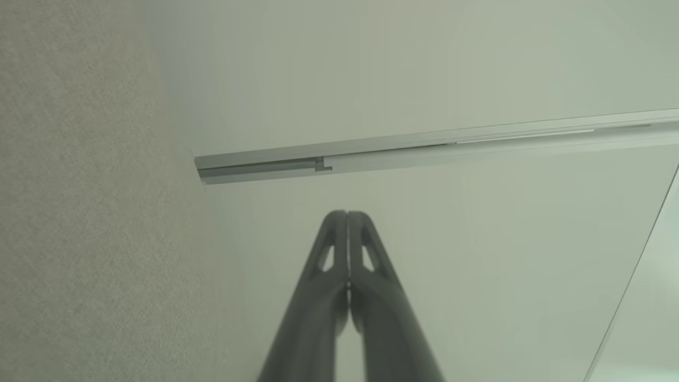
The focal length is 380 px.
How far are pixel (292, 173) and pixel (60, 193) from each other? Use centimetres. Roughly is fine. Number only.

55

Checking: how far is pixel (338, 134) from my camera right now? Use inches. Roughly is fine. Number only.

28

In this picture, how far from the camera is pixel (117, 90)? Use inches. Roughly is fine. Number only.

11

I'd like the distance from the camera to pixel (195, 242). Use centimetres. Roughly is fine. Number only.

38

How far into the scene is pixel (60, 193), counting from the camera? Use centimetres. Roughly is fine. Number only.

21

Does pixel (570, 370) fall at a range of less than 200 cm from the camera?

Yes.

